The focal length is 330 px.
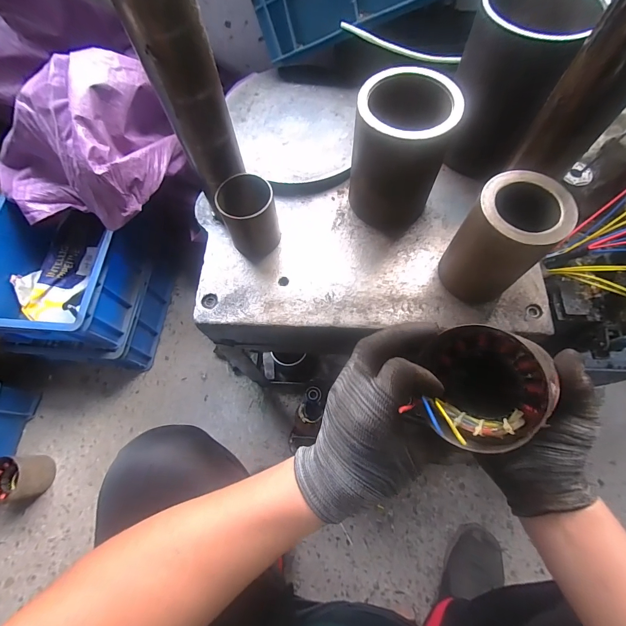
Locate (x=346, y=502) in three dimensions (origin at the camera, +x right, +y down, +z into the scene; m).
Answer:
(0.026, 0.148, 0.256)

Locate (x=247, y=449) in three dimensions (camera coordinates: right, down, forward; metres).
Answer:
(-0.154, 0.322, 0.774)

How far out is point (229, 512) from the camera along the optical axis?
271 mm

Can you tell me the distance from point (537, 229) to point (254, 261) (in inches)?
12.84

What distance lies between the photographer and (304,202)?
0.493m

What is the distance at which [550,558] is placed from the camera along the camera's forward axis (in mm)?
290

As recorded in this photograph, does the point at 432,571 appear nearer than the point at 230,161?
No

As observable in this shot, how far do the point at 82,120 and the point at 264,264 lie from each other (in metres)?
0.378

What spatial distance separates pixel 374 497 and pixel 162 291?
798mm

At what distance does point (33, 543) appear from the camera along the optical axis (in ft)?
2.406

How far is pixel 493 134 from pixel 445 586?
81.1cm

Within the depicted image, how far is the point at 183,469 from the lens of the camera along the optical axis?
338 mm

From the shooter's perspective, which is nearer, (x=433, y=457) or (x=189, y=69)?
(x=189, y=69)

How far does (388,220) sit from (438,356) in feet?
0.697

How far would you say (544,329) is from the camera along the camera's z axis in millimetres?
407

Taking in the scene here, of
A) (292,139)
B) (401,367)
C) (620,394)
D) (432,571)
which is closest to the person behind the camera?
(401,367)

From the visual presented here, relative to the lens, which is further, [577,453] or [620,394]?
[620,394]

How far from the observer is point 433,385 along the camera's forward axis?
24.7 cm

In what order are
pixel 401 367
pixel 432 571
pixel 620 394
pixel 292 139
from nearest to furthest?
pixel 401 367 → pixel 292 139 → pixel 432 571 → pixel 620 394

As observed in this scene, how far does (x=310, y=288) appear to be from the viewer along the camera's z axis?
44.1 centimetres

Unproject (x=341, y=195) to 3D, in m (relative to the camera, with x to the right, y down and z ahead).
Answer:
(0.044, -0.178, 0.496)

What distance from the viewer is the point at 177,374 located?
852 mm

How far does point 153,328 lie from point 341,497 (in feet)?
2.490
